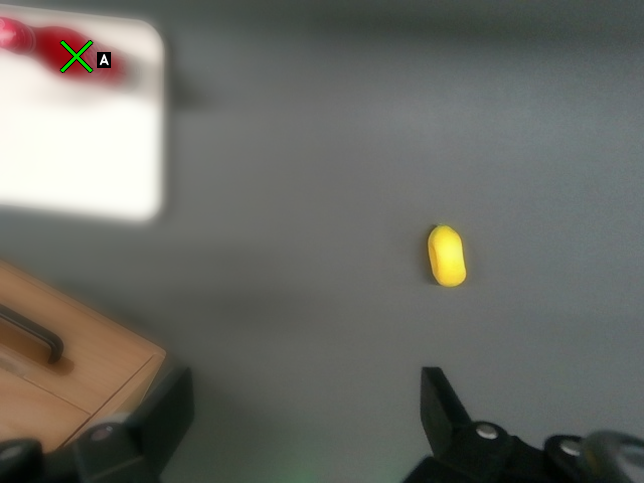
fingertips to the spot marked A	left 10.1 inches, up 8.5 inches, forward 11.1 inches
